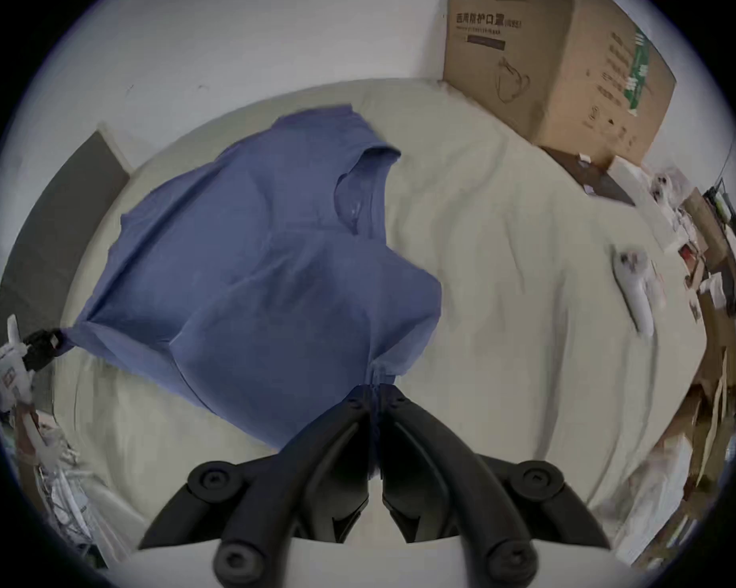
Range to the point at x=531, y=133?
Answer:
approx. 31.8 cm
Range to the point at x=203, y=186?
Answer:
approx. 27.8 cm
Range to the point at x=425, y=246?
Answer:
approx. 20.7 cm
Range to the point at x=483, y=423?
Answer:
approx. 13.4 cm
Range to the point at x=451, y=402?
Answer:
approx. 14.5 cm
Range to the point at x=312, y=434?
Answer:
approx. 6.8 cm
